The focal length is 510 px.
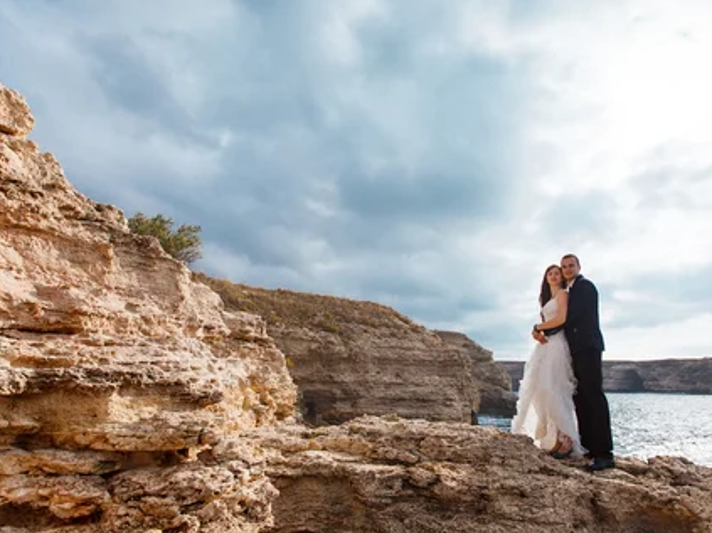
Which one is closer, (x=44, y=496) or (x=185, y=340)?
(x=44, y=496)

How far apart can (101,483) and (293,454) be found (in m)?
2.33

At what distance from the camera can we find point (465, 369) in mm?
40394

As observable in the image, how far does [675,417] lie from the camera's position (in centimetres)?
6834

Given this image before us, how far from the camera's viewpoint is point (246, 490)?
516 cm

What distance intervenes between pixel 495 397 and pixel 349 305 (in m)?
36.2

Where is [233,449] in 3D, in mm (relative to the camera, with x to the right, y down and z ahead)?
(-1286, 1963, 5547)

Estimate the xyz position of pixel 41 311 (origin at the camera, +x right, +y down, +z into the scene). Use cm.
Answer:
(-325, 49, 567)

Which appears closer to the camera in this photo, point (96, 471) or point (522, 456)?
point (96, 471)

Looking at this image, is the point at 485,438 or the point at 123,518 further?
the point at 485,438

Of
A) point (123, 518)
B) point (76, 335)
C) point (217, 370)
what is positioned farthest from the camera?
point (217, 370)

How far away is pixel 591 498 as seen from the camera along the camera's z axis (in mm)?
6065

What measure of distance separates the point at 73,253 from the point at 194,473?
325cm

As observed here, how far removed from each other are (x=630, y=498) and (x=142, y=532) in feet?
17.9

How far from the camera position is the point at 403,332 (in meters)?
39.4

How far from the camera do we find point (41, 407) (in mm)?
4896

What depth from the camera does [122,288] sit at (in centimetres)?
700

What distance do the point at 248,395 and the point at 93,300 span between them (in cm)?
336

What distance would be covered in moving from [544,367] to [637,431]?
5422cm

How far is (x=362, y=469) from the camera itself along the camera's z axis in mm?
6100

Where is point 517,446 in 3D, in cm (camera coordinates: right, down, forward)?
(216, 240, 654)

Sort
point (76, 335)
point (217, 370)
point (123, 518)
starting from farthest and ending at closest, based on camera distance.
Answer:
point (217, 370) → point (76, 335) → point (123, 518)

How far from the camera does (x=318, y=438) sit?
7025 mm
